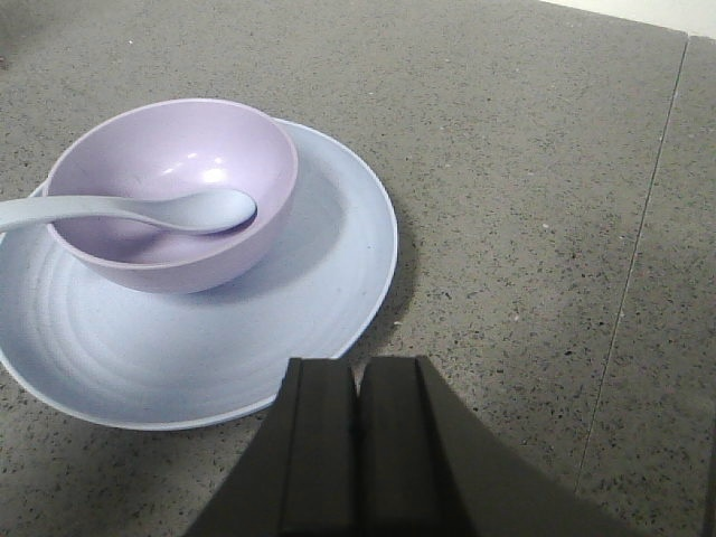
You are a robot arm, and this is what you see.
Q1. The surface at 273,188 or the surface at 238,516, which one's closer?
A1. surface at 238,516

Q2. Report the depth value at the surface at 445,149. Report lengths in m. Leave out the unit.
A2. 0.408

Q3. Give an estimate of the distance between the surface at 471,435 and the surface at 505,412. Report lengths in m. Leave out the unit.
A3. 0.212

